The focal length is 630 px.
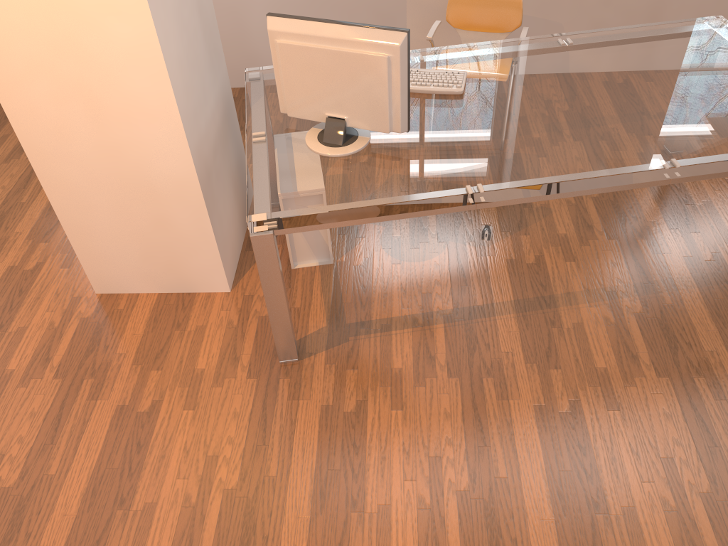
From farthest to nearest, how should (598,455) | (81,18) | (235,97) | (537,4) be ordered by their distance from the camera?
(235,97) > (537,4) > (598,455) > (81,18)

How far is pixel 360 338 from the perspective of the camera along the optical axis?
2.64 m

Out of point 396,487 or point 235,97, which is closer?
point 396,487

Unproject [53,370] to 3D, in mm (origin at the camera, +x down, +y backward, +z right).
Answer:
(402, -2595, -1277)

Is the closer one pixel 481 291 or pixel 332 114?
pixel 332 114

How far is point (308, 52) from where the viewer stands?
7.11 feet

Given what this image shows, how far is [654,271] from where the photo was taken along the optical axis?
9.29 feet

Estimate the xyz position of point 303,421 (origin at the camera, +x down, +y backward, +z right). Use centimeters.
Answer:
(56, -236, -23)

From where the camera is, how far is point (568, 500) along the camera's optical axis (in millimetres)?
2095

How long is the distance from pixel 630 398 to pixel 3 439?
2.36 m

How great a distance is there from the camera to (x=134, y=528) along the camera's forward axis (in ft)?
6.89

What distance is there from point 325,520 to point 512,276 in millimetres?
1365

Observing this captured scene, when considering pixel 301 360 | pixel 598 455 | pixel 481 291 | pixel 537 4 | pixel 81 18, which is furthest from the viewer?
pixel 537 4

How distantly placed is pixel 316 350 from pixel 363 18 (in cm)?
230

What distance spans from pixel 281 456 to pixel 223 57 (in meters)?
1.74

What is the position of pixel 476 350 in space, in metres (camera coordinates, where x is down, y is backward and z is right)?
(0.31, -2.56, 0.46)

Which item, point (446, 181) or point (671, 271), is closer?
point (446, 181)

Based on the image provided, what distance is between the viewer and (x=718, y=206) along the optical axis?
3.13 meters

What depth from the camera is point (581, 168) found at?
2.16 meters

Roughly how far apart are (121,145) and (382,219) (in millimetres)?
1020

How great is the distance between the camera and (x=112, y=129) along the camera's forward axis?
2.29m

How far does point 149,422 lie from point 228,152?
1.23 m

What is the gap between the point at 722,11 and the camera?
3.80m
